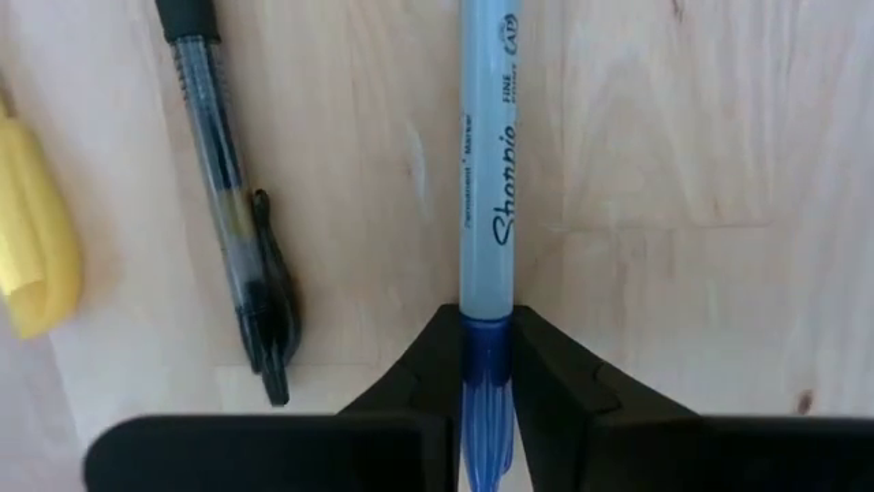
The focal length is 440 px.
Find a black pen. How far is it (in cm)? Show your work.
Position in the image: (235, 205)
Edge pixels: (211, 205), (264, 191)
Size in the image = sqrt((264 - 211)^2 + (205 - 191)^2) = 55 px
True size: about 1.2 cm
Distance = focal length * true size / size in the image = 440 * 1.2 / 55 = 9.6 cm
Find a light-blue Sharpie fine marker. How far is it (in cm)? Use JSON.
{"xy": [486, 178], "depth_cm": 9.4}
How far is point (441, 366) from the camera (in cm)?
7.2
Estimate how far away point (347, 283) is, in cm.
11.3
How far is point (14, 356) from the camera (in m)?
0.130
